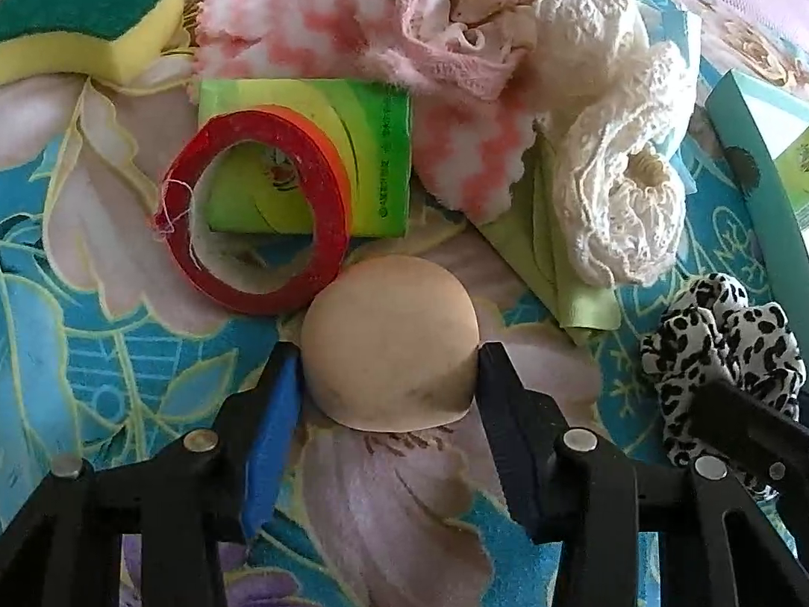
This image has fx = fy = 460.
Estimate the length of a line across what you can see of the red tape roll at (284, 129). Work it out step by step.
Physical size ≈ 5.3 cm
Edge pixels: (184, 148), (337, 273)
Size in pixels = √((337 - 184)² + (273 - 148)²) = 198 px
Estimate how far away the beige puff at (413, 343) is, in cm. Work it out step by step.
Physical size ≈ 4.7 cm
Edge pixels: (301, 343), (478, 343)
Size in pixels = 478 - 301 = 177 px
Depth = focal length · physical size / size in pixels = 460 · 4.7 / 177 = 12.2 cm
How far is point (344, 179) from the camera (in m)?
0.124
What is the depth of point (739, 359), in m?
0.105
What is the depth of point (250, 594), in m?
0.090
